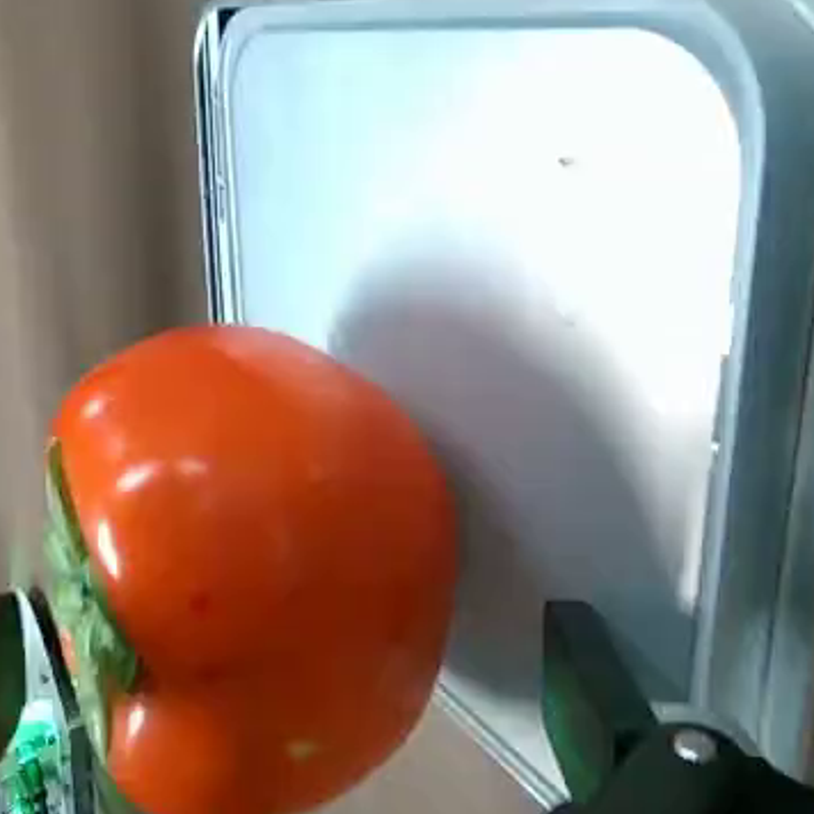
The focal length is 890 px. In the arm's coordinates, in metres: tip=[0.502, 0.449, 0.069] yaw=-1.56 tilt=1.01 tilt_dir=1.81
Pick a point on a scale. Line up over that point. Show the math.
Scale: at (522, 202)
Going straight down, the gripper lands at: (290, 604)
Offset right in the image: about 0.014 m
Offset up in the image: about 0.070 m
Image right, in the arm's axes = (cos(yaw), sin(yaw)) = (cos(-1.56), sin(-1.56)) = (0.011, -1.000)
Image up, in the arm's axes = (-sin(yaw), cos(yaw)) = (1.000, 0.011)
Move = offset right * image right + offset up * image up = 0.014 * (0.011, -1.000) + 0.070 * (1.000, 0.011) = (0.070, -0.013) m
New position = tip + move = (0.502, 0.449) + (0.070, -0.013) = (0.572, 0.436) m
Length of the move = sqrt(0.070^2 + (-0.013)^2) = 0.071 m
Already lined up (within 0.02 m)? 0.071 >= 0.02, so no
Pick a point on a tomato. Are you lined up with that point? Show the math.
Tomato: at (252, 568)
Going straight down, the gripper lands at: (290, 604)
Offset right in the image: about 0.009 m, ignoring height (the point only appears left of the landing spot because of the viewpoint)
Offset up in the image: about 0.018 m
Image right, in the arm's axes = (cos(yaw), sin(yaw)) = (cos(-1.56), sin(-1.56)) = (0.011, -1.000)
Image up, in the arm's axes = (-sin(yaw), cos(yaw)) = (1.000, 0.011)
Move = offset right * image right + offset up * image up = 0.009 * (0.011, -1.000) + 0.018 * (1.000, 0.011) = (0.018, -0.009) m
New position = tip + move = (0.502, 0.449) + (0.018, -0.009) = (0.520, 0.440) m
Length of the move = sqrt(0.018^2 + (-0.009)^2) = 0.02012 m
Lined up (within 0.02 m)? 0.02012 >= 0.02, so no
